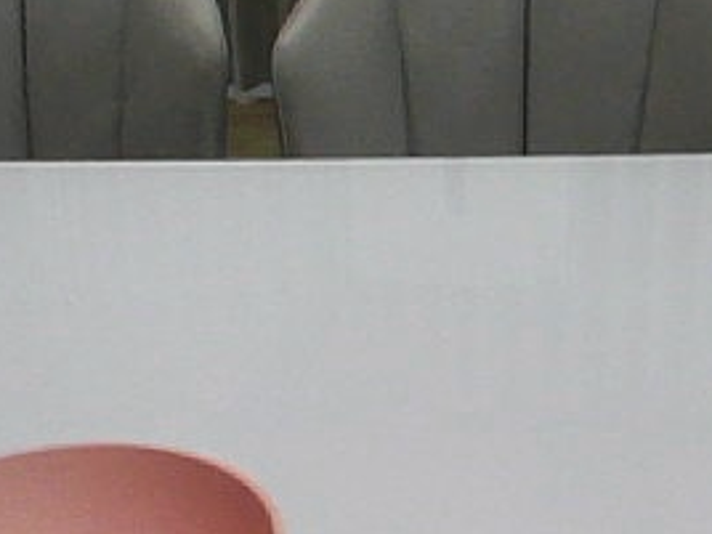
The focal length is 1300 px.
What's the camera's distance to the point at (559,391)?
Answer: 57.2 cm
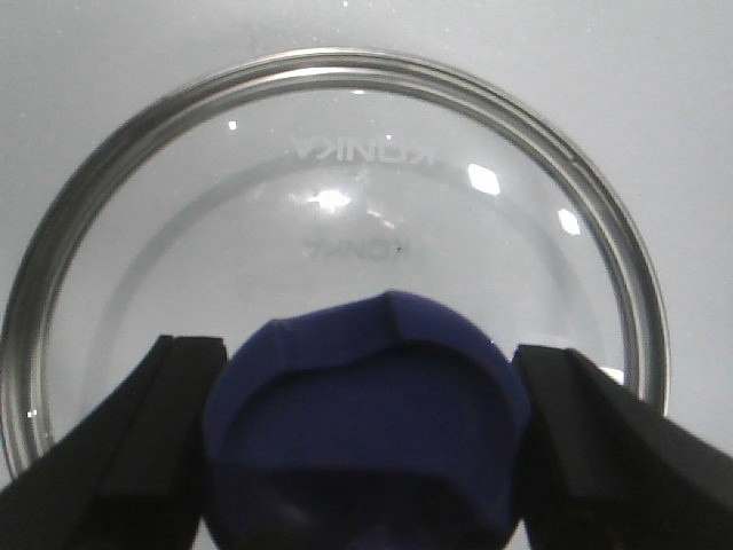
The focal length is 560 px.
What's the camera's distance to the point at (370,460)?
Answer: 7.9 cm
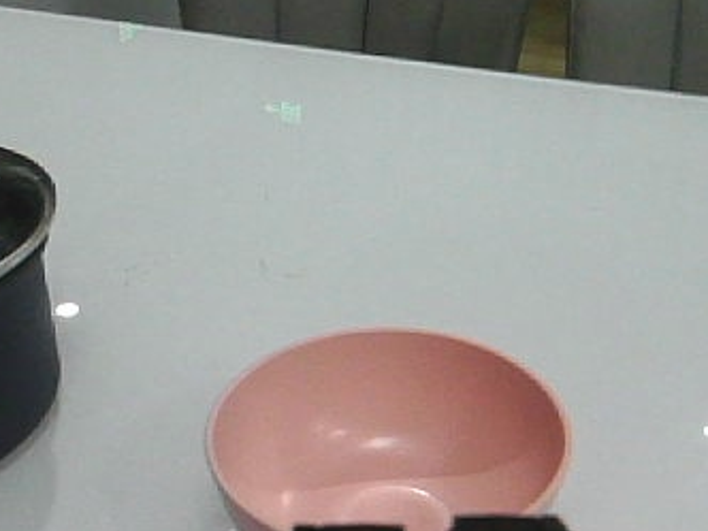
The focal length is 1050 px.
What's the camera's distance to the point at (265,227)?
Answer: 65.6 cm
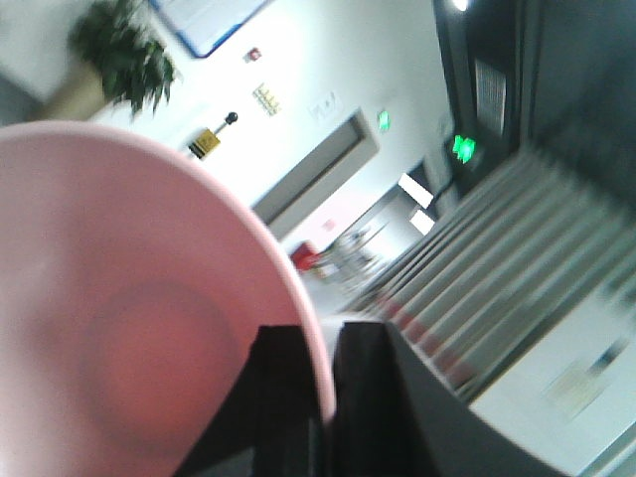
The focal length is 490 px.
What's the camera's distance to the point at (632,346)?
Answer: 231.0 cm
